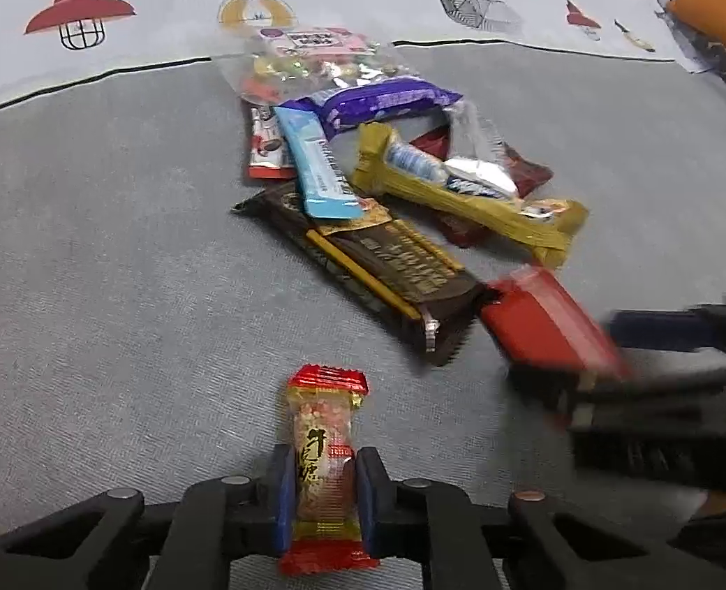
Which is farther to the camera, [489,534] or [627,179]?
[627,179]

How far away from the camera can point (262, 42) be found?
1.067ft

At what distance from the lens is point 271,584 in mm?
138

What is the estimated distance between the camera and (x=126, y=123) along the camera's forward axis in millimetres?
265

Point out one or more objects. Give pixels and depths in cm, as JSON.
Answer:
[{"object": "red packet", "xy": [548, 320], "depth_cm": 22.8}, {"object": "small red-ended candy", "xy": [326, 470], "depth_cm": 14.6}, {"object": "grey cushion", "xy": [63, 285], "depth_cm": 19.0}]

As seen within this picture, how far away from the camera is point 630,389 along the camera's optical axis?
0.497 ft

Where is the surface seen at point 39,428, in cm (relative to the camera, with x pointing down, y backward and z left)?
(4.5, -15.1, 11.2)

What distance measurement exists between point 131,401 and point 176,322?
0.037m

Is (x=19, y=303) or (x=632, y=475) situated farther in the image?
(x=19, y=303)

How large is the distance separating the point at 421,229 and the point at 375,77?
144 millimetres

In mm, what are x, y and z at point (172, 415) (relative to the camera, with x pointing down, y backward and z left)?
(41, -169, 66)

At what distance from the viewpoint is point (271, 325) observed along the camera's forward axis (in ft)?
0.667

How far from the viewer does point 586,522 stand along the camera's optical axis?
0.080m

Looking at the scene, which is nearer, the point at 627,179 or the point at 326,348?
the point at 326,348

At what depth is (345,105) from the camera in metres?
0.292

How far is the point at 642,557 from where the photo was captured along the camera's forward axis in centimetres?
6.4

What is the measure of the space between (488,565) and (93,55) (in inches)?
14.23

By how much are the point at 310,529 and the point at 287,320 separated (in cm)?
9.1
